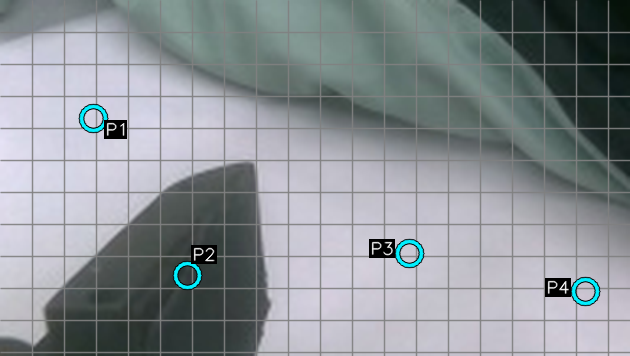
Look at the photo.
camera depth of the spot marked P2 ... 78mm
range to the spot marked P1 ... 211mm
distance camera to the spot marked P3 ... 183mm
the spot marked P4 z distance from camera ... 174mm
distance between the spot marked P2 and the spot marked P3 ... 112mm
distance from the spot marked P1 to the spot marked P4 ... 143mm
